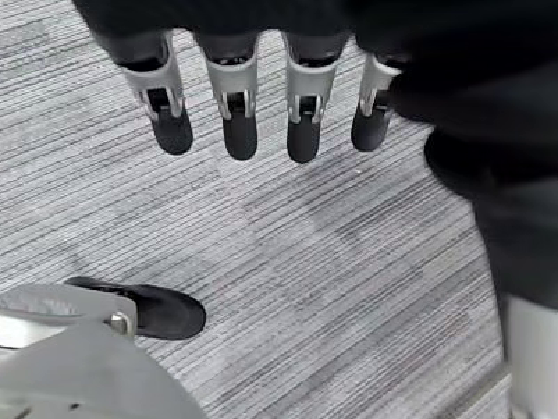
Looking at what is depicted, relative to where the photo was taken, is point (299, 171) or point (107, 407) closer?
point (107, 407)

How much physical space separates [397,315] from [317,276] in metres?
0.165

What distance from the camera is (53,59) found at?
600mm

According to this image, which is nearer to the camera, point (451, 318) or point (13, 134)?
point (13, 134)

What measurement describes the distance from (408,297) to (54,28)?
25.78 inches

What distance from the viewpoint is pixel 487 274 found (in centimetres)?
79.9

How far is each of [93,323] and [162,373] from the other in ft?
0.270

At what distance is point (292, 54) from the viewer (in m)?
0.126

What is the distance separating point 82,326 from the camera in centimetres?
23.0

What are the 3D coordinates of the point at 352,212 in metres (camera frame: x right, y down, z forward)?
(0.123, 0.005, 0.718)

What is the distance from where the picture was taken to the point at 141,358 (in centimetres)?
19.4

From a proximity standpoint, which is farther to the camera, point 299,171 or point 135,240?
point 299,171

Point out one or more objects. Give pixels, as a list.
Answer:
- grey striped floor (10, 57)

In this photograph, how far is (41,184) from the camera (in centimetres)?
57.6

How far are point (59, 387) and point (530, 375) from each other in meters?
0.145

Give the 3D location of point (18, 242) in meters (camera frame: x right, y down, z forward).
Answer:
(-0.323, 0.043, 0.559)

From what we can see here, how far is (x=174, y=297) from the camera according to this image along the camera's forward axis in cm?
59.6

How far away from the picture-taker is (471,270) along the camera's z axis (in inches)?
30.95
